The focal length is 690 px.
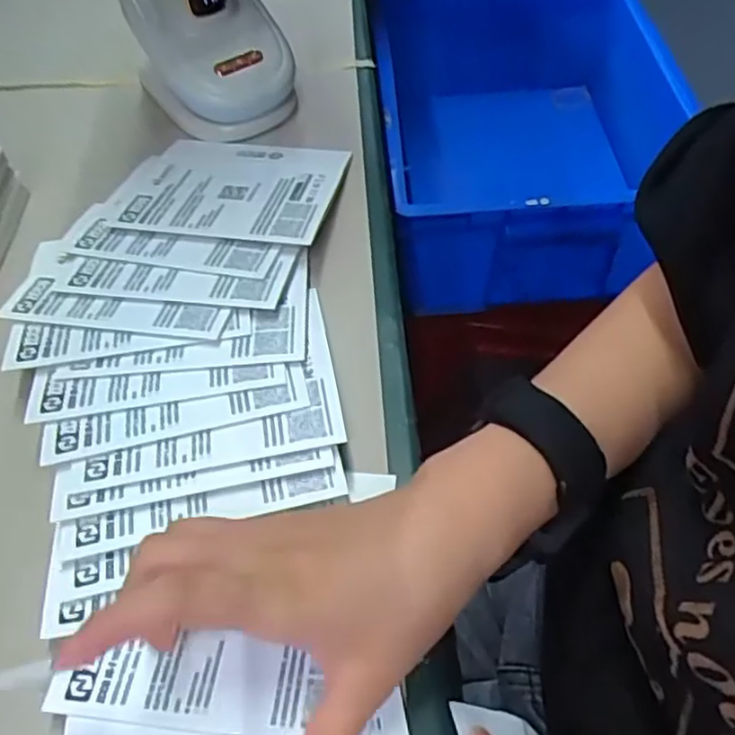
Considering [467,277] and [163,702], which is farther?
[467,277]

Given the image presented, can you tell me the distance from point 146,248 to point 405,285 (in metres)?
0.334

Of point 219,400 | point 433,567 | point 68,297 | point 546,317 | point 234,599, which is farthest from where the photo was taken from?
point 546,317

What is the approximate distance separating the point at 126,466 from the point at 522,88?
845 millimetres

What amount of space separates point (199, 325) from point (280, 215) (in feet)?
0.285

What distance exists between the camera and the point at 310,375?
1.085 feet

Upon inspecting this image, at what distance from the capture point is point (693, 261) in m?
0.264

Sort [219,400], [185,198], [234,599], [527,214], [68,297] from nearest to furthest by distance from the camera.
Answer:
1. [234,599]
2. [219,400]
3. [68,297]
4. [185,198]
5. [527,214]

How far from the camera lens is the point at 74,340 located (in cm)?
34.2

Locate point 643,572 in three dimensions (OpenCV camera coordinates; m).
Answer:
(0.108, 0.080, 0.271)

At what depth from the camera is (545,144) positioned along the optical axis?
107.4 centimetres

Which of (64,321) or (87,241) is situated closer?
(64,321)

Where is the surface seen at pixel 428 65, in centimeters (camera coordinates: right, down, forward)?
(8.0, -39.9, 91.5)

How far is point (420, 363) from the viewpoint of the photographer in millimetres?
855

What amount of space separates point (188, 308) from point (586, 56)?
0.783 meters

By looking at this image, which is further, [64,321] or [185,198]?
[185,198]

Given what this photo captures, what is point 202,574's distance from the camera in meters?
0.221

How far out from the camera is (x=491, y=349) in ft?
2.613

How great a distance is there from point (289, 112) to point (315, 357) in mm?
219

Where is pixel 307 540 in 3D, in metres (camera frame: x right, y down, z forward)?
(-0.021, 0.061, 0.245)

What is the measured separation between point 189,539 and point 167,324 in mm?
136

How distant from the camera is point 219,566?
228 millimetres

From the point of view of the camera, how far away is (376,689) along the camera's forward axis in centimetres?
23.1
